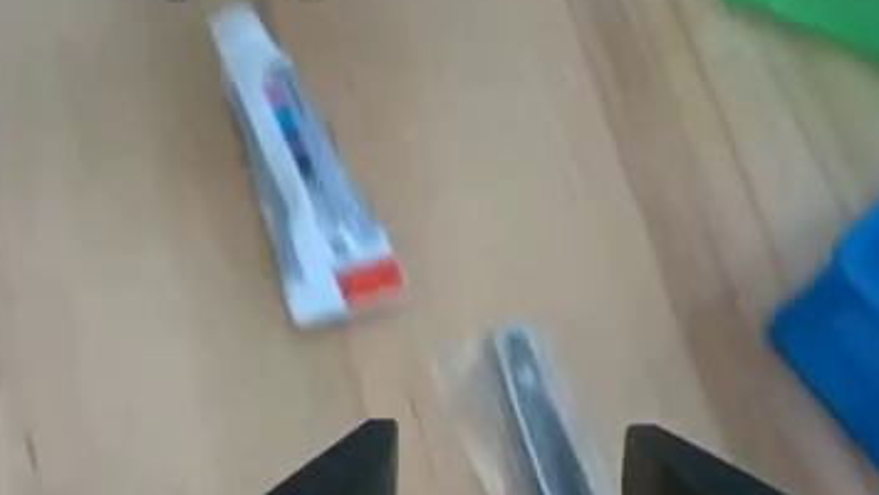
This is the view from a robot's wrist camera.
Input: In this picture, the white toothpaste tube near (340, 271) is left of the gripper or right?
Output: left
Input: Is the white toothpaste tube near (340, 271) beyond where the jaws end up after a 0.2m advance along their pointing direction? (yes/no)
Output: No
